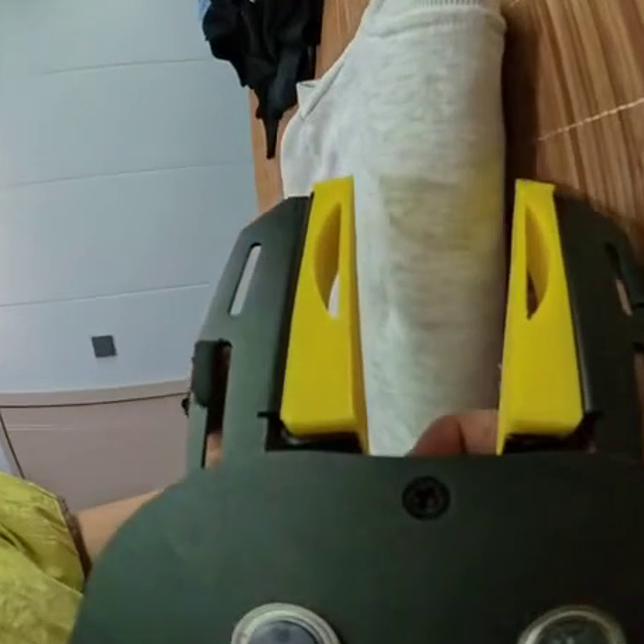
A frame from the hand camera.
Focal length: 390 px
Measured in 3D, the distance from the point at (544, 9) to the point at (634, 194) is 9.8 cm.
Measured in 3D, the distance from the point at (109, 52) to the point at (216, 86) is 66.7 cm.
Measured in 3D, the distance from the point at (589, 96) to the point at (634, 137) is 2.8 cm.
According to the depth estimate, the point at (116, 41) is 170.8 cm from the camera.
